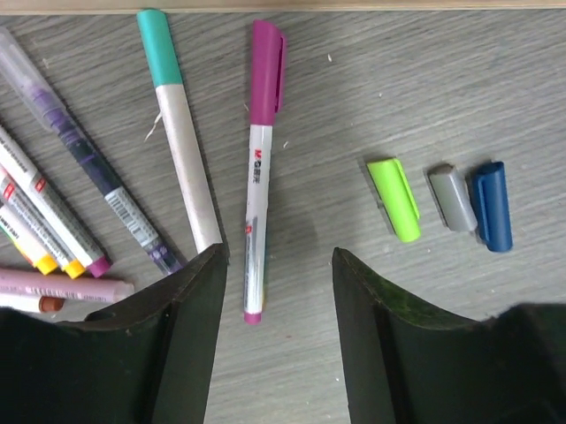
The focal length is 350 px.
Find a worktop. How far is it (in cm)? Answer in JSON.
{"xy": [398, 88], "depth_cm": 15.4}
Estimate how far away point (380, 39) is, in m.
0.149
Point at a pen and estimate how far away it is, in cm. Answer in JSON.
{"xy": [257, 222], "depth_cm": 16.2}
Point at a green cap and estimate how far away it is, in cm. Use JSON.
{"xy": [395, 199], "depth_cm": 15.7}
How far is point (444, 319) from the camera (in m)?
0.072
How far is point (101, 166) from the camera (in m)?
0.162
